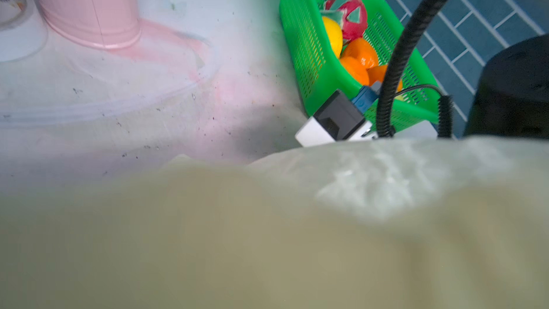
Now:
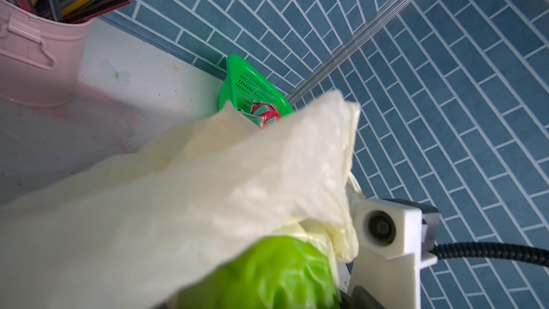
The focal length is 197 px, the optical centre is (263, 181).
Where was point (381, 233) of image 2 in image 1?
moved
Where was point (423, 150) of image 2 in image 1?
out of view
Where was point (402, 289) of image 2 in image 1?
moved
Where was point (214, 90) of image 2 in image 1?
[274, 5]
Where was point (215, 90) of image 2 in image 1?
[274, 5]
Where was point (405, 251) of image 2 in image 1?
moved
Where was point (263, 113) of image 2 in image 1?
[342, 5]
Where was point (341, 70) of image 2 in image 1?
out of view
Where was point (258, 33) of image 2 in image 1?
out of view
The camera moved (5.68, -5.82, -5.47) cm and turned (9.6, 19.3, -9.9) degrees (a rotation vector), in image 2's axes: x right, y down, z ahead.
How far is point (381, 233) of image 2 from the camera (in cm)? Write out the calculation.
Same point in image 1: it moved, so can't triangulate
Estimated depth ≈ 11.4 cm
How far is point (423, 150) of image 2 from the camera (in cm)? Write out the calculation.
Same point in image 1: out of view, so can't triangulate
Estimated depth ≈ 58.8 cm
